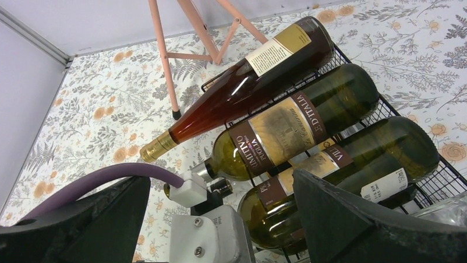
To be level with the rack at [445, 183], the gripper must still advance ten centimetres.
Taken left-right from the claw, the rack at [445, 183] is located thirty-two centimetres right.
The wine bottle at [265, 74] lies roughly twenty-two centimetres from the fingertips.
